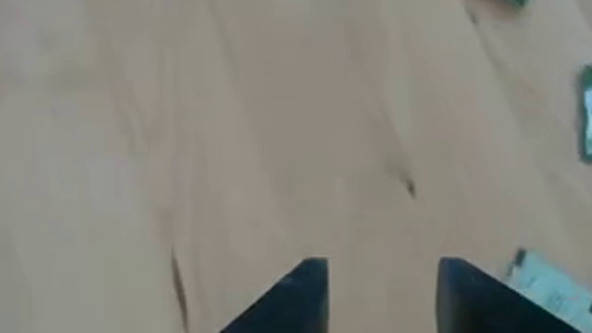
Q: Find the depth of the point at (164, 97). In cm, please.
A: Maybe 22.7 centimetres.
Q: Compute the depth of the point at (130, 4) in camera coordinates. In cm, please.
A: Approximately 23.7 centimetres.
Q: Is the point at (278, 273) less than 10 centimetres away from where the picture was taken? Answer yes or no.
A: No.
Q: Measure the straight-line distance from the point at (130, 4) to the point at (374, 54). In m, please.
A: That's roughly 0.095 metres.
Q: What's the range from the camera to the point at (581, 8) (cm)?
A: I'd say 25.3 centimetres.
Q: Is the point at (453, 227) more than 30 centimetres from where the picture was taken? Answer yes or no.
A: No.
